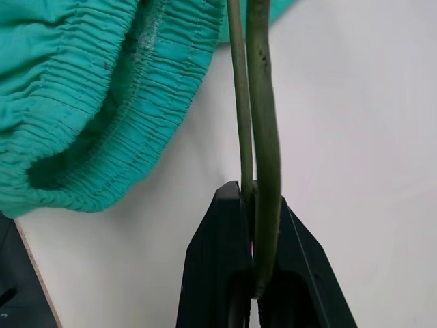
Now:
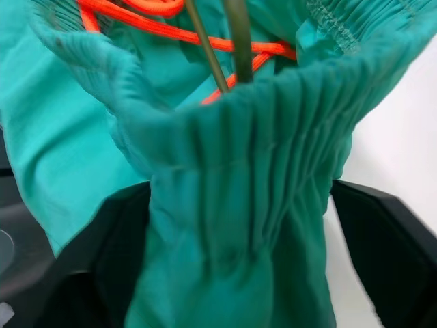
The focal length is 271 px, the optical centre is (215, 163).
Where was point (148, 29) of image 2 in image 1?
out of view
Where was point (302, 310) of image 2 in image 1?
out of view
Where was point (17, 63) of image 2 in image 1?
out of view
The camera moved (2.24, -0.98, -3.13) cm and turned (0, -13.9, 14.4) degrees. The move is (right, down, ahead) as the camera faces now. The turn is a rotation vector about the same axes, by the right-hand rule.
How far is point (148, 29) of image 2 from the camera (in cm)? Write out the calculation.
Match in image 1: out of view, so can't triangulate
Estimated depth ~ 12.3 cm
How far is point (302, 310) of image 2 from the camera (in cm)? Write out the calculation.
Match in image 1: out of view, so can't triangulate
Estimated depth ~ 8.1 cm
